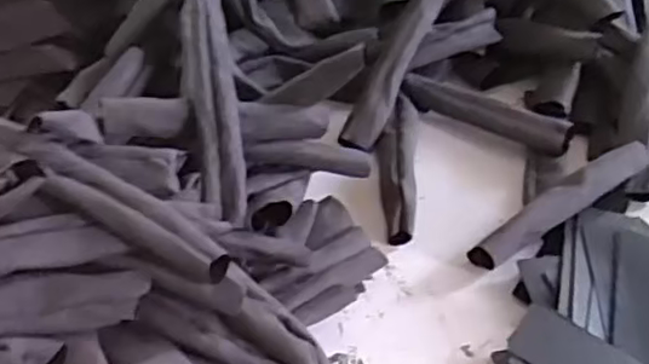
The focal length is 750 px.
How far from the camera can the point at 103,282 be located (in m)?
0.44

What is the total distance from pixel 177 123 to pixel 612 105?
410mm

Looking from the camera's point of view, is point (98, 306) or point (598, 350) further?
point (598, 350)

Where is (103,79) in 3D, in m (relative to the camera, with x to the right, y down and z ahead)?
(-0.190, -0.089, 0.636)

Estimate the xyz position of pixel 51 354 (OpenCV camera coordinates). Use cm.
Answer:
(-15.1, 9.6, 41.3)

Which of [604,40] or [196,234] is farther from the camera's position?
[604,40]

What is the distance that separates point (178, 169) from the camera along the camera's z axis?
19.88 inches

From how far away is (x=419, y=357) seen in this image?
531 mm

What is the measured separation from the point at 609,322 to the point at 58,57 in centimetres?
50.8

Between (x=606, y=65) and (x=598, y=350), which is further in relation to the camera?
(x=606, y=65)

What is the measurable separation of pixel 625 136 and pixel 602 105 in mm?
45

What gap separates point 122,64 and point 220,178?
181 mm

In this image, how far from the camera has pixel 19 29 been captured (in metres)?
0.68

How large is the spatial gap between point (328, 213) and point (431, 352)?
12.9 cm

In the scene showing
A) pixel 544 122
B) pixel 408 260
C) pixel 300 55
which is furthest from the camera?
pixel 300 55

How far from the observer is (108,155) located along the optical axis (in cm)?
49.9

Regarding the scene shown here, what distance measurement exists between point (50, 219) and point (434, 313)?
282mm

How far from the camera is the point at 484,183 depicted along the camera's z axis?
0.67 metres

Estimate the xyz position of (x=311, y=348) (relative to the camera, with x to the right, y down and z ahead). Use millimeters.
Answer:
(-8, 101, 457)

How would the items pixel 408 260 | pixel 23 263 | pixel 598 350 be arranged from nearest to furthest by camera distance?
pixel 23 263, pixel 598 350, pixel 408 260

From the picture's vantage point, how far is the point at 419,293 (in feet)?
1.89

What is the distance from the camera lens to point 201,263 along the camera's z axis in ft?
1.43

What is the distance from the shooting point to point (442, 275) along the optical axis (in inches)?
23.13
